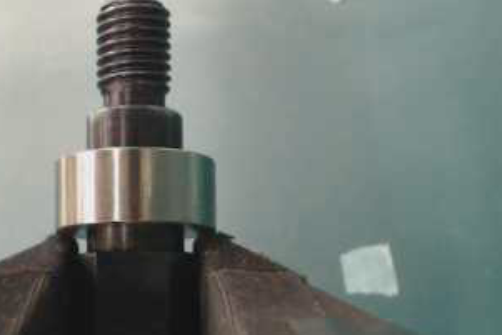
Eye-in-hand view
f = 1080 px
Q: Teleop here, how wide is the washer @ (135, 189) so I can set the jaws? Answer in centimetres. Just the number.
A: 1.1
Q: Give the true size of the washer @ (135, 189) along its longest axis. Answer in centimetres. Just the number.
A: 2.3
Q: Determine the distance from the shaft @ (134, 45) to the washer @ (135, 189). Answer in centimetres. Just the number.
A: 2.2
